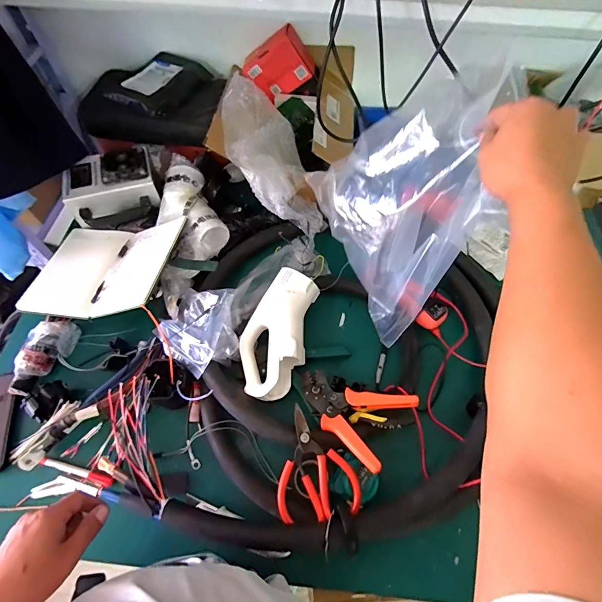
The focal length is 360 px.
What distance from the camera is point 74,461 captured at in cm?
55.7

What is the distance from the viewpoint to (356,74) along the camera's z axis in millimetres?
852

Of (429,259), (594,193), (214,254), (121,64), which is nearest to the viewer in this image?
(429,259)

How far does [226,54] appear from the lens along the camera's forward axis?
3.735ft

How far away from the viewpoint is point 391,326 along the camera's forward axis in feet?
2.019

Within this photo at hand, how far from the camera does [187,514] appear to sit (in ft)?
1.665

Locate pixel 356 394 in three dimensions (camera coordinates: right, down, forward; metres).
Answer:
(0.090, 0.151, 0.587)

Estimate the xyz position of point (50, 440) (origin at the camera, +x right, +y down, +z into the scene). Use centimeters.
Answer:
(-39.2, 21.9, 56.9)

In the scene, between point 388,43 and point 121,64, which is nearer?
point 388,43

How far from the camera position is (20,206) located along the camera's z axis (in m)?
0.668

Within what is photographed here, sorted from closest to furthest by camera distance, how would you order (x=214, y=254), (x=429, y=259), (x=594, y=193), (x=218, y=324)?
1. (x=429, y=259)
2. (x=218, y=324)
3. (x=214, y=254)
4. (x=594, y=193)

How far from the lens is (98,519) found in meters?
0.403

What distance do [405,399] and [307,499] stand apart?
0.209 m

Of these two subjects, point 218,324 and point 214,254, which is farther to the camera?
point 214,254

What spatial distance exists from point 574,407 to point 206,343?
49.3cm

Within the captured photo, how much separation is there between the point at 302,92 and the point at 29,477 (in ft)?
2.977

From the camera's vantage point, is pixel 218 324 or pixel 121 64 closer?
pixel 218 324

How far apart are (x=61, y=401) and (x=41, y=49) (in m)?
0.815

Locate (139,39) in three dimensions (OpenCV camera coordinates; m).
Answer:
(-0.438, -0.709, 0.983)

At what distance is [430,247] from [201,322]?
382 millimetres

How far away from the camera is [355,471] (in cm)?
54.4

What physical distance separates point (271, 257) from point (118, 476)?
1.453 feet

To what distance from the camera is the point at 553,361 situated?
0.206m
